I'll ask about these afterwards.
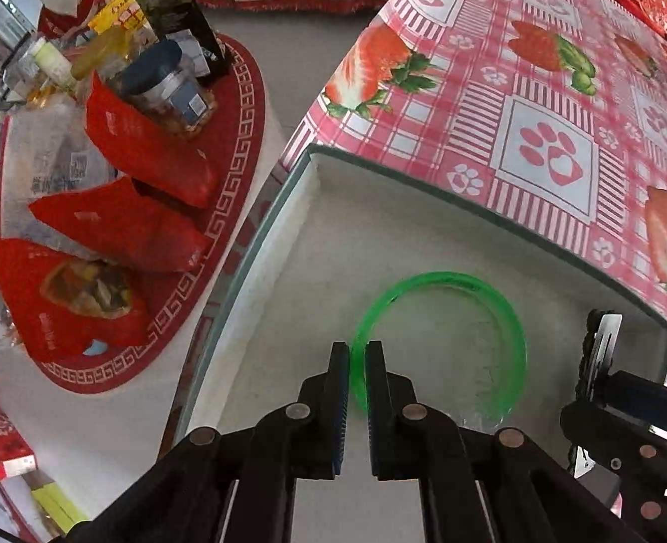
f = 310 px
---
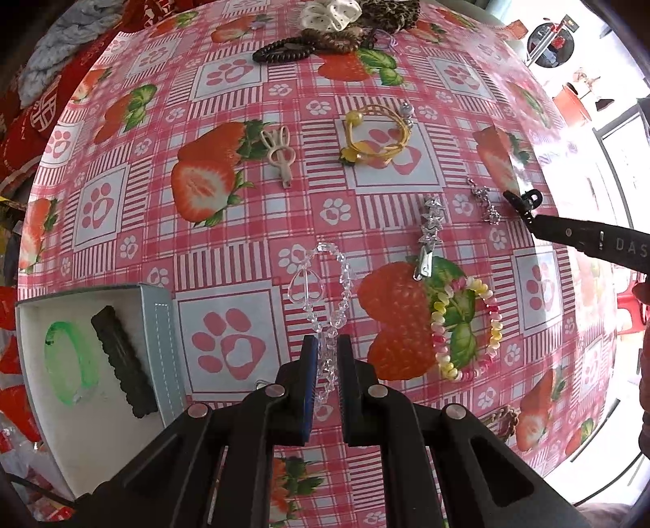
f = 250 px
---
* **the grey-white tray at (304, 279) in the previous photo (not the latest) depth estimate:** 14.1 cm
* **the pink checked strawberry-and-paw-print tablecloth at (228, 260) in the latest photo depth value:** 14.8 cm
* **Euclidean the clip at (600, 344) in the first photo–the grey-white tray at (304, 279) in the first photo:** 13.8 cm
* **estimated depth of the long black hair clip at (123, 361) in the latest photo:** 12.4 cm
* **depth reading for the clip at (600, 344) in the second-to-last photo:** 9.3 cm
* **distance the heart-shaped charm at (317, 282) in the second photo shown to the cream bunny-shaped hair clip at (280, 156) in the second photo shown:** 9.2 cm
